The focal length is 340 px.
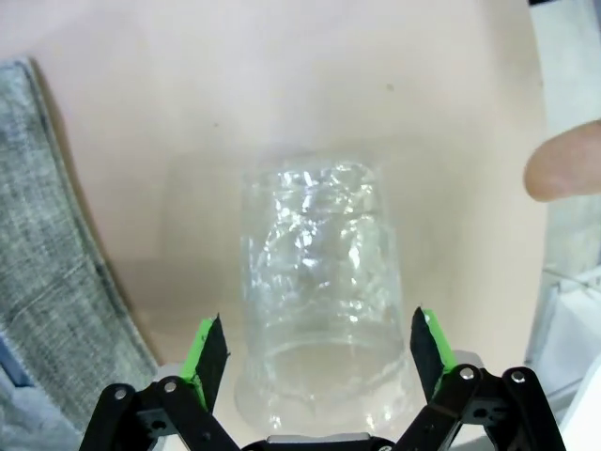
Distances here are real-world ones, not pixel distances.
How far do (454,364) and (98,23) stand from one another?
0.726 feet

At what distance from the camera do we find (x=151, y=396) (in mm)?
91

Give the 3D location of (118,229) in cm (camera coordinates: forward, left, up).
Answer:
(17.7, 10.3, 0.2)

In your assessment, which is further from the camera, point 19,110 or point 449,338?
point 449,338

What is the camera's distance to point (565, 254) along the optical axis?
1126mm

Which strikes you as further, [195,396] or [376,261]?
[376,261]

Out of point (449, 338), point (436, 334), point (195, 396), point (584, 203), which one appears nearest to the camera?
point (195, 396)

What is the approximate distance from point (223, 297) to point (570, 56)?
1.354 metres

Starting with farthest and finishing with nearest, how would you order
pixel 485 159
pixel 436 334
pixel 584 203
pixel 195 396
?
pixel 584 203 > pixel 485 159 > pixel 436 334 > pixel 195 396

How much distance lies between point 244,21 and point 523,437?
0.620ft

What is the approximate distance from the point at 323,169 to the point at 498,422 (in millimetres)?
130

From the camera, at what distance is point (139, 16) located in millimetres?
135

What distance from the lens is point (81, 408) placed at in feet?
0.426

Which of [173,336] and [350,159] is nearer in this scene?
[350,159]

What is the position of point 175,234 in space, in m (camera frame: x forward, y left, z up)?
(0.178, 0.067, -0.001)

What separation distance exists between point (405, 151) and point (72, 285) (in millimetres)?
182

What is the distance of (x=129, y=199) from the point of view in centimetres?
17.1

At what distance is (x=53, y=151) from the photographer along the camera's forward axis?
0.494 feet

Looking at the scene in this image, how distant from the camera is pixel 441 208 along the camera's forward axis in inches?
6.74

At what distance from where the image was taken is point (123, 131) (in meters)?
0.157

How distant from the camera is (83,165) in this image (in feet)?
0.536

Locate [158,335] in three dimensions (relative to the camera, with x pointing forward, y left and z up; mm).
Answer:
(204, 92, -66)

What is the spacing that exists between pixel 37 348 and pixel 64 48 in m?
0.156
